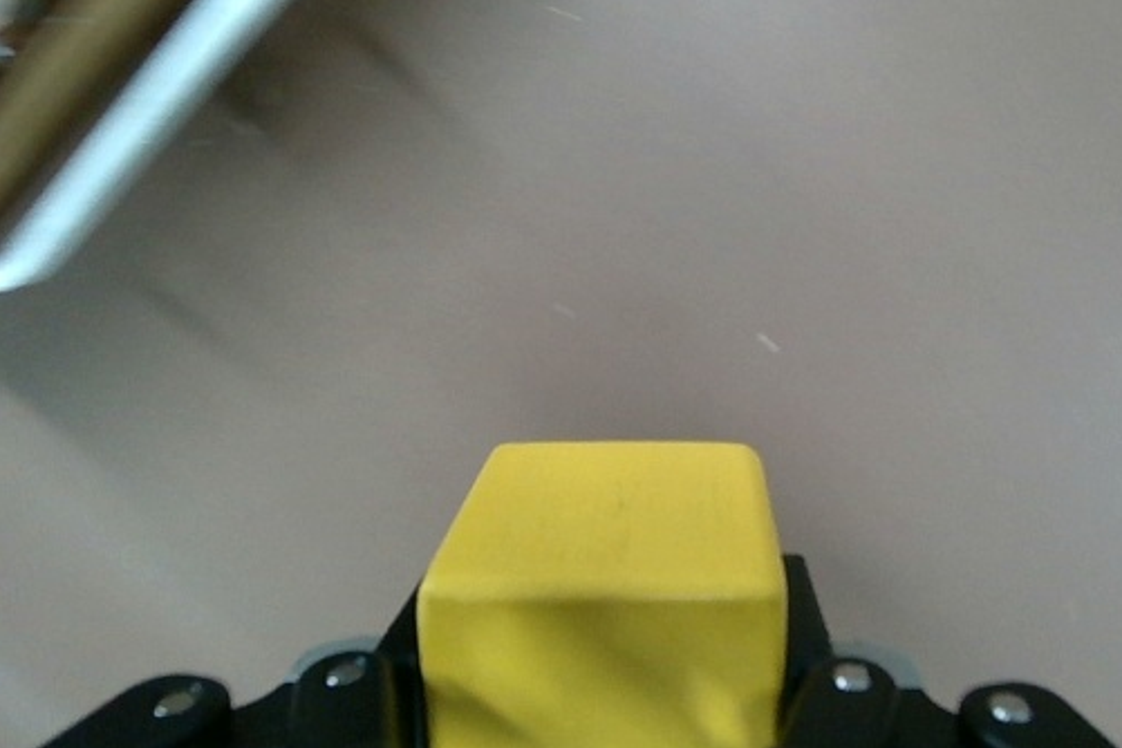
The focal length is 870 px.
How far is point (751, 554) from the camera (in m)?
0.128
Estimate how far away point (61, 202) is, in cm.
28.0
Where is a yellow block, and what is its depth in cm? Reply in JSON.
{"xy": [605, 596], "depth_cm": 11.6}
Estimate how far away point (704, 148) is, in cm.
42.8
